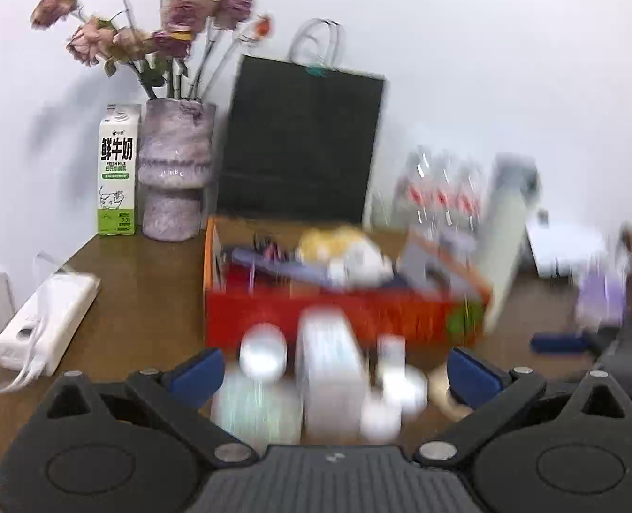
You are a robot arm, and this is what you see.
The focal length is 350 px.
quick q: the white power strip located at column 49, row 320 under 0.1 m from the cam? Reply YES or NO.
NO
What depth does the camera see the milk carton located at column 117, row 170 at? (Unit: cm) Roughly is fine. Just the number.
52
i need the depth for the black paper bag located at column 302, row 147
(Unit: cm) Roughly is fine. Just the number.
55
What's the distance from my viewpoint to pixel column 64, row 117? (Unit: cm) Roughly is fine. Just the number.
54
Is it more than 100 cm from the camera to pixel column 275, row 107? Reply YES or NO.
NO
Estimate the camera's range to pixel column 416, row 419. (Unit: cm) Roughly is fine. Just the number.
27
